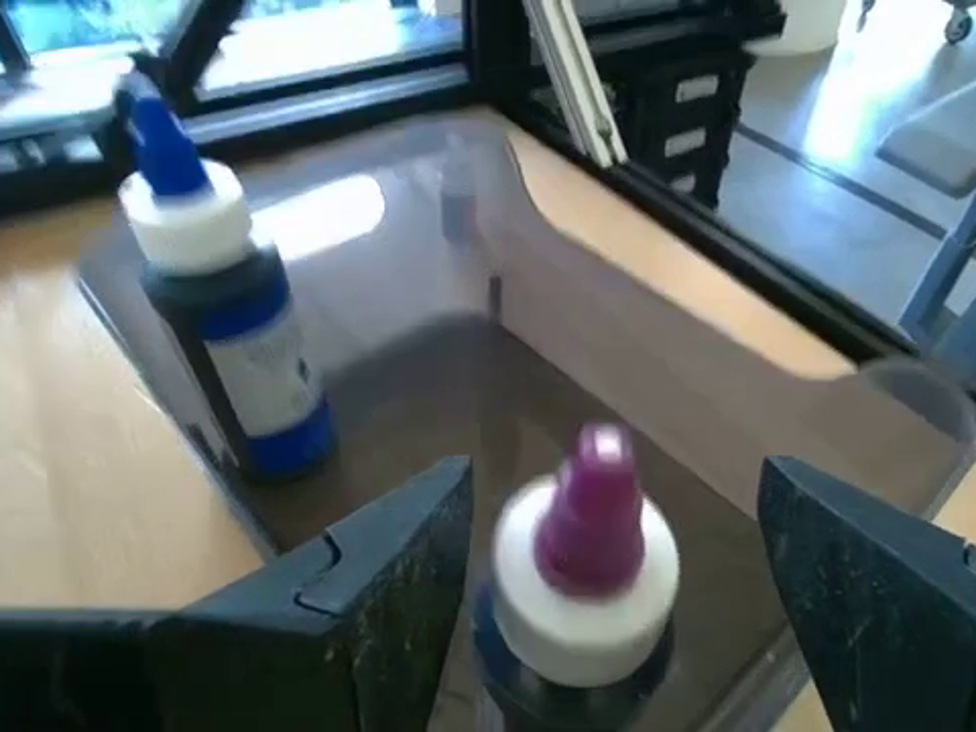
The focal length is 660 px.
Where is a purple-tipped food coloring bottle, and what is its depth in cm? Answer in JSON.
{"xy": [584, 539], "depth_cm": 8.6}
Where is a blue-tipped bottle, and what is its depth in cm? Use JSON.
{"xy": [218, 285], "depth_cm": 16.9}
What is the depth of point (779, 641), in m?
0.191
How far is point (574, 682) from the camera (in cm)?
9.4
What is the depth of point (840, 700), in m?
0.080
